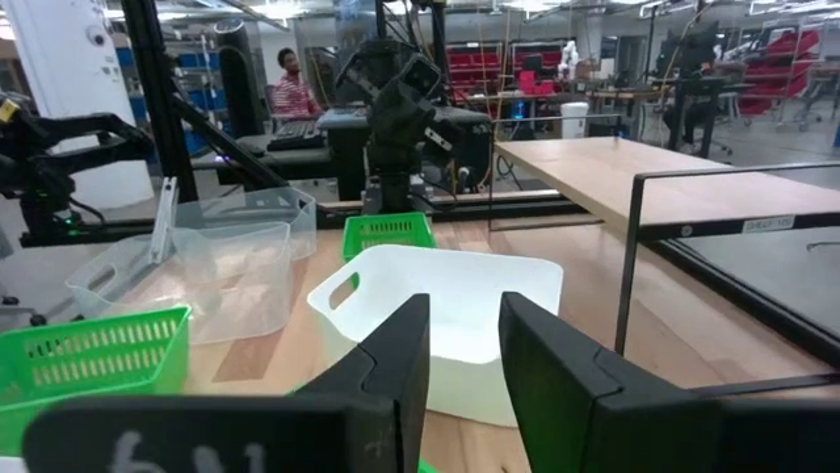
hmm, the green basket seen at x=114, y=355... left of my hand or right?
Left
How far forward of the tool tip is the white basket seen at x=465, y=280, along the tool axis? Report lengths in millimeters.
279 millimeters
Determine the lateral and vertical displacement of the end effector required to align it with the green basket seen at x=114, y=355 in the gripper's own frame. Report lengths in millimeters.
281 millimeters to the left, 167 millimeters down
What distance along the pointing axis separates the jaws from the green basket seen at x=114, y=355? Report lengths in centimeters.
21.2 centimeters
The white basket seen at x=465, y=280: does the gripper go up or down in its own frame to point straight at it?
Down
